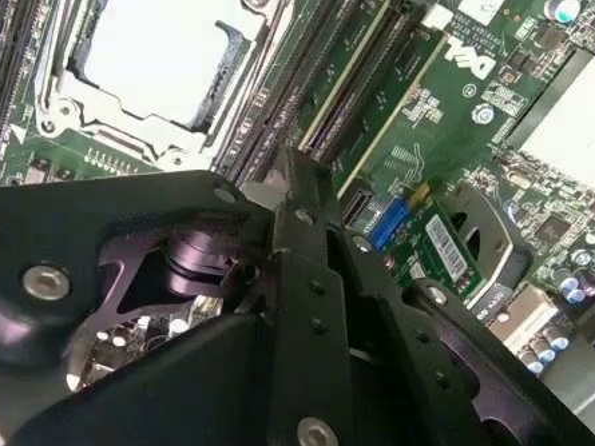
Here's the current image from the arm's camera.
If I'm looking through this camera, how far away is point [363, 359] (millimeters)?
About 97 mm.
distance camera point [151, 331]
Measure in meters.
About 0.255 m.
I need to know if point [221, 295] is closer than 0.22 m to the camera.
Yes.
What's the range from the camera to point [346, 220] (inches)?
About 8.7 in.
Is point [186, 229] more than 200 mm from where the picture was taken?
No.
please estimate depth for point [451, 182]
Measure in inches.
About 8.8 in.
